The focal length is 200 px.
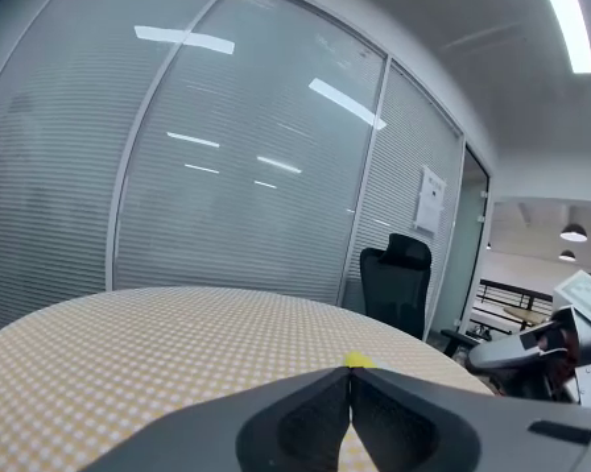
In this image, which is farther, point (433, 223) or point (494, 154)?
point (494, 154)

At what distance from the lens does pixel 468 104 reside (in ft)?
4.91

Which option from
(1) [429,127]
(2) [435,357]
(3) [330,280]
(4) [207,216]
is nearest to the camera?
(2) [435,357]

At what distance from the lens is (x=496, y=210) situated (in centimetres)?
211.8

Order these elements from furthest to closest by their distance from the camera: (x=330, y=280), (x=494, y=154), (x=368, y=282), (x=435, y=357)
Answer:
1. (x=494, y=154)
2. (x=330, y=280)
3. (x=368, y=282)
4. (x=435, y=357)

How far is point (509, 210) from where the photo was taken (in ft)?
6.33

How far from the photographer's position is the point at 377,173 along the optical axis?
112.4 centimetres

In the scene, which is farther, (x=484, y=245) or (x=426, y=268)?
(x=484, y=245)

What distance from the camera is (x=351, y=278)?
1.09 m

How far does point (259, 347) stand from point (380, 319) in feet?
2.48

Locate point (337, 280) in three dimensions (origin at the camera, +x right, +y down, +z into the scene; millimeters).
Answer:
(223, 240, 1054)

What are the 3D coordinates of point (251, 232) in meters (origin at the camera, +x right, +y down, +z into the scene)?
(-0.192, -0.016, 0.888)

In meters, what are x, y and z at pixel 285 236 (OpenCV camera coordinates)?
(-0.046, 0.002, 0.944)

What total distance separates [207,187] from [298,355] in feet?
2.38

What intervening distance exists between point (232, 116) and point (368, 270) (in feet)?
3.09

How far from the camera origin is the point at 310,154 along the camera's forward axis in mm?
971

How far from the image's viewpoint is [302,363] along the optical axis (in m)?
0.33

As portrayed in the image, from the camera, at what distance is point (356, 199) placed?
107.8cm

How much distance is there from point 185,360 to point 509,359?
44.5 cm

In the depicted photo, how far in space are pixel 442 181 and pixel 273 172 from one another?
4.490 feet

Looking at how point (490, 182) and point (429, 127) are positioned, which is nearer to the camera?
point (429, 127)

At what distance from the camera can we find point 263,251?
0.91 m

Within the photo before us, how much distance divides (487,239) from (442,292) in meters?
1.01
